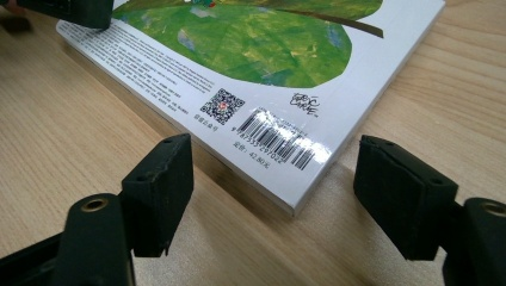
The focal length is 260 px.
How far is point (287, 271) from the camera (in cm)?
9.3
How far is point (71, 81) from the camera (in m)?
0.147
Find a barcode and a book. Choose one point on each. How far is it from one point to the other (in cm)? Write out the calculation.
Barcode: at (275, 134), depth ≈ 9.2 cm
Book: at (264, 74), depth ≈ 10.5 cm
Gap across the image ≈ 2.5 cm
Depth gap = 10.5 - 9.2 = 1.3 cm
Straight-line distance = sqrt(gap across the image^2 + depth gap^2) = sqrt(2.5^2 + 1.3^2) = 2.8 cm
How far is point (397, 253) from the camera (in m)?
0.092
